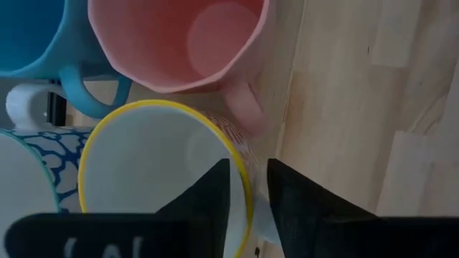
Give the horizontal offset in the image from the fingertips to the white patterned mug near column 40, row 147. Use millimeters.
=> Something like 111 millimeters left.
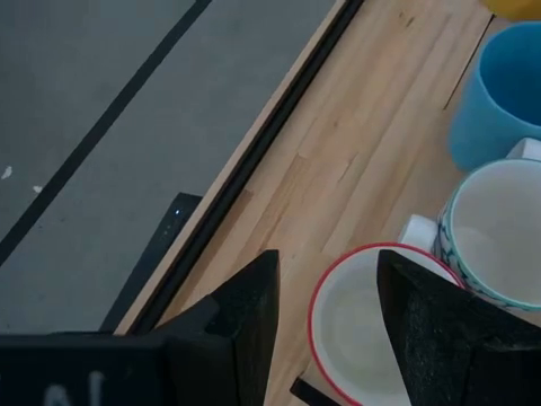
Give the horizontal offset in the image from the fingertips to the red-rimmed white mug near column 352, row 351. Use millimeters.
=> Something like 16 millimeters right.
